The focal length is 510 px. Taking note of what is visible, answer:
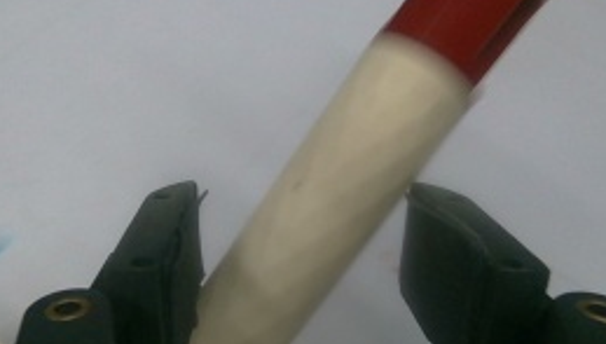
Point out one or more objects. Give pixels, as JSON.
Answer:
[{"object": "brush handle", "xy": [352, 148]}]

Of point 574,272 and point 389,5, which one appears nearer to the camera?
point 574,272

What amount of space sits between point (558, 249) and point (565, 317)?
12.7 cm

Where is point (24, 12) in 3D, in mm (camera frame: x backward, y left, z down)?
(-232, 130, -74)

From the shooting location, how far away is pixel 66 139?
0.196 meters

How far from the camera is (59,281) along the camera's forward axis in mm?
165

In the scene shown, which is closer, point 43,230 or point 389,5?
point 43,230

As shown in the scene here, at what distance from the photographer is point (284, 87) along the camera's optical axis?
217 millimetres

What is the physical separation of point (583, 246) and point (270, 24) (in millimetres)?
156

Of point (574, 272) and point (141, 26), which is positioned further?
point (141, 26)

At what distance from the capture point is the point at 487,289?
7.5 centimetres

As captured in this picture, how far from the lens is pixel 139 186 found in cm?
18.7

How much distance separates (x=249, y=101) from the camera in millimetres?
212

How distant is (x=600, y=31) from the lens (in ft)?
0.798

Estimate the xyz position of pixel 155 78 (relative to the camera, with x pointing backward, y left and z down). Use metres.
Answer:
(-0.215, 0.063, -0.040)

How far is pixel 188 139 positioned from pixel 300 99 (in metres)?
0.049

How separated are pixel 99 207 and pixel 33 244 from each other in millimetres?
26

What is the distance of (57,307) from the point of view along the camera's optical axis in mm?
67
